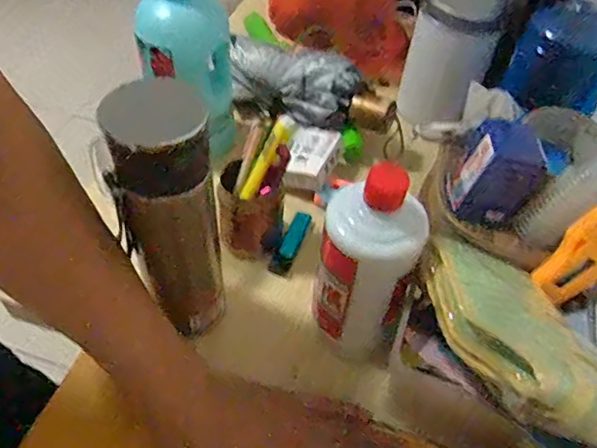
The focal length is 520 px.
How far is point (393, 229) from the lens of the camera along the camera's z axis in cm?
37.3

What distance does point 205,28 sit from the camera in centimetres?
49.7

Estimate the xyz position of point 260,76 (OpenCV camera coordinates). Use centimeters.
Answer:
(-4.8, -18.3, 64.3)

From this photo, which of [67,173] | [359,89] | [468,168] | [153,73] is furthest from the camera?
[359,89]

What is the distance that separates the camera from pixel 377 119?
2.006ft

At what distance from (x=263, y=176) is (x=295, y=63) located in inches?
8.80

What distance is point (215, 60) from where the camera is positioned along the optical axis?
508mm

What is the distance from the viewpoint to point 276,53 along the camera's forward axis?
64.1 centimetres

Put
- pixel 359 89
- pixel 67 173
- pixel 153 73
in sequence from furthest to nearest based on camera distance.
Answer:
1. pixel 359 89
2. pixel 153 73
3. pixel 67 173

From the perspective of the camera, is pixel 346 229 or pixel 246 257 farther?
pixel 246 257

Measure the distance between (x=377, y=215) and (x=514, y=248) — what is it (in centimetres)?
13.2

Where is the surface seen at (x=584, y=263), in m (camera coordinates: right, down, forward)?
(0.215, 0.030, 0.391)

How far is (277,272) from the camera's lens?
1.715 ft

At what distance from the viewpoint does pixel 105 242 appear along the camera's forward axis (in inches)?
14.24

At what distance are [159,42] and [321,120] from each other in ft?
0.67

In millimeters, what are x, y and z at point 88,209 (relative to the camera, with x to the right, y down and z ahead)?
(-143, -10, 354)

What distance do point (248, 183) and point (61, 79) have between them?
256 mm

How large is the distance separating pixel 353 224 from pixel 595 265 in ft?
0.61

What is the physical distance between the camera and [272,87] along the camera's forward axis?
0.64 meters

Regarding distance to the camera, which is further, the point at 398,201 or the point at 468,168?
the point at 468,168

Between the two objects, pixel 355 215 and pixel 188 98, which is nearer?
pixel 355 215

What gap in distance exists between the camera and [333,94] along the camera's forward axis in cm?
60.2

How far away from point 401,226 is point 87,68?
1.262 ft
